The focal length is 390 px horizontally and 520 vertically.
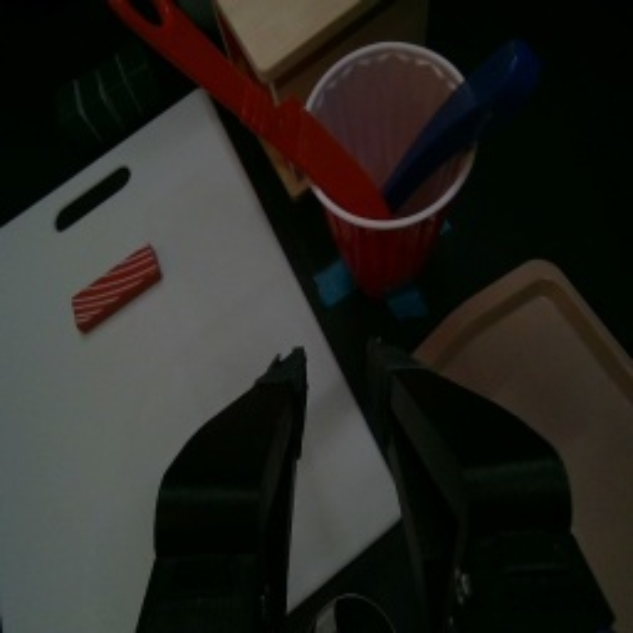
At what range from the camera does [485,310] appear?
27.8cm

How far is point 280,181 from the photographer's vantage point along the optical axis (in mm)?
360

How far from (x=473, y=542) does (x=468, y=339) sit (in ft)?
0.746

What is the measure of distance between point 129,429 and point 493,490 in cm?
29.8

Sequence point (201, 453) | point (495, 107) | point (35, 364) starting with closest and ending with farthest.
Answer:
point (201, 453) → point (495, 107) → point (35, 364)

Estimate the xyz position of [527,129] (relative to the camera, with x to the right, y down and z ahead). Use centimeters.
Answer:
(18.3, -12.1, 33.6)

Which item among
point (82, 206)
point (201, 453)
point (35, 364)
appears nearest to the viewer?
point (201, 453)

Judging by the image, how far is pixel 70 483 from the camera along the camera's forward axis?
298mm

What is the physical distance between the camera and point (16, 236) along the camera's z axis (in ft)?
1.273

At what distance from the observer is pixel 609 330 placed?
0.272 m

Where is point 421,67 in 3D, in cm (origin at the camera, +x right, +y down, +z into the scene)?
(6.3, -11.4, 23.8)

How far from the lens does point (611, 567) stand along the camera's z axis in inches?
9.03

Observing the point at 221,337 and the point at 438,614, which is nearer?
the point at 438,614

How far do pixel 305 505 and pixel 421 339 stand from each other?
0.405 feet

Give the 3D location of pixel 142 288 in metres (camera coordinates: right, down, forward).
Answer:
(-0.154, -0.017, 0.338)

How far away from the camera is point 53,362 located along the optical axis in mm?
335

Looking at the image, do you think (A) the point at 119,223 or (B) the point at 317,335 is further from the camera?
(A) the point at 119,223

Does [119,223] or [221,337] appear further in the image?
[119,223]

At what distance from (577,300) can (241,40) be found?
27.2cm

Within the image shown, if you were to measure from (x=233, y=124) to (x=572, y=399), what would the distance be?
13.49 inches

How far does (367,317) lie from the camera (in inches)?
12.02

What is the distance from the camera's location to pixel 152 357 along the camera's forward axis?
32.1 cm

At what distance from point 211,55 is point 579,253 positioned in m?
0.280
